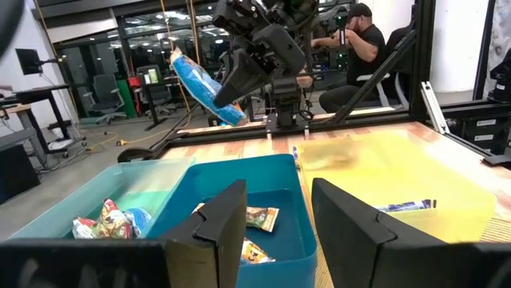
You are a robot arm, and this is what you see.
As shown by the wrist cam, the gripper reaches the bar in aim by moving up.
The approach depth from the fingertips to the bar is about twenty-five centimetres.
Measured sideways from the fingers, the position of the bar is nine centimetres to the left.
